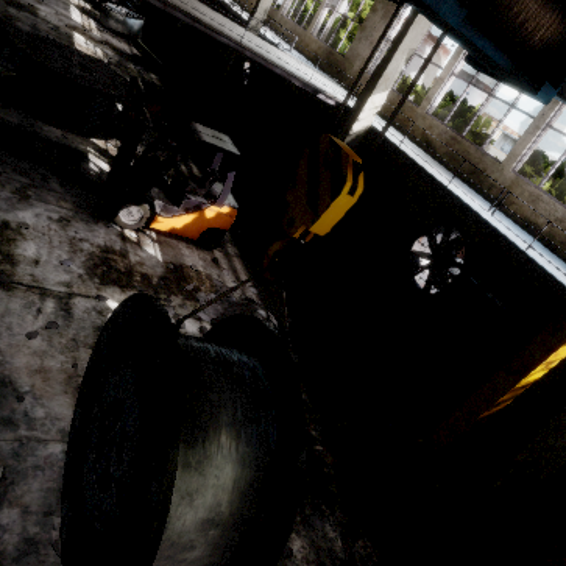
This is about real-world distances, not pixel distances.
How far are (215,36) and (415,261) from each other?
794 centimetres

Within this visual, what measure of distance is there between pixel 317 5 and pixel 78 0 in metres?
54.1

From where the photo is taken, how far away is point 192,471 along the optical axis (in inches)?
115

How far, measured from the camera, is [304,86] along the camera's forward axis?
13.7m

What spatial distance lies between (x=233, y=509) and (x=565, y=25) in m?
3.24

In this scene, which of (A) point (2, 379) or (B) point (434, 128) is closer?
(A) point (2, 379)

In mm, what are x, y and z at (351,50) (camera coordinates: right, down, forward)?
(2732, -8975, 19285)

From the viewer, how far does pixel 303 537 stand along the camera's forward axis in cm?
651

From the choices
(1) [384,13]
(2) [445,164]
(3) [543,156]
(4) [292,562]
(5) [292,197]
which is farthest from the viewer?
(3) [543,156]

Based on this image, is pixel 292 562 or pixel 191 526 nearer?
pixel 191 526

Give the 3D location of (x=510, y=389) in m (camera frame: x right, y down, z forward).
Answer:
(3.22, 1.50, 6.74)

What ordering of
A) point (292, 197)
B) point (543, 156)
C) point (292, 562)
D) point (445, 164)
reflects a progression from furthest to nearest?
point (543, 156), point (445, 164), point (292, 562), point (292, 197)

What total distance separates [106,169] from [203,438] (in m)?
11.1

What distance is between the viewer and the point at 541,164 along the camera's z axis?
96.2ft

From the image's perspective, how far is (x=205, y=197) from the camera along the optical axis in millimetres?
11351

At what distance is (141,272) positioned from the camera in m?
9.75

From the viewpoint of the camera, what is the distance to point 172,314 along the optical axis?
912 cm

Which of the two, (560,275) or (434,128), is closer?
(560,275)

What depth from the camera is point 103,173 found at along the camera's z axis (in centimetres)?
1242

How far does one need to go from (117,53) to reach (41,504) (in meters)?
22.1

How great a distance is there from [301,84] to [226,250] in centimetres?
514

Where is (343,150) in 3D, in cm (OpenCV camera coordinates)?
(33, -69, 260)

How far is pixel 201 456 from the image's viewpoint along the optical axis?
297 cm
